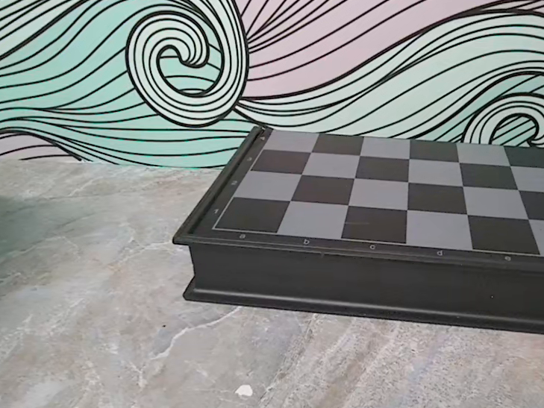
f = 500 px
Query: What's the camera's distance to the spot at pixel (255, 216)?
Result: about 325 mm
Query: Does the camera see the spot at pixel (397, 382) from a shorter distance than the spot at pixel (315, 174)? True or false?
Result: true
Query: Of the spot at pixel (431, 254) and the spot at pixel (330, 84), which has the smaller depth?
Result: the spot at pixel (431, 254)
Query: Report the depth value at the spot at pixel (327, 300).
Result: about 301 mm
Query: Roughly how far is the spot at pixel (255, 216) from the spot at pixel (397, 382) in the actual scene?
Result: about 132 mm
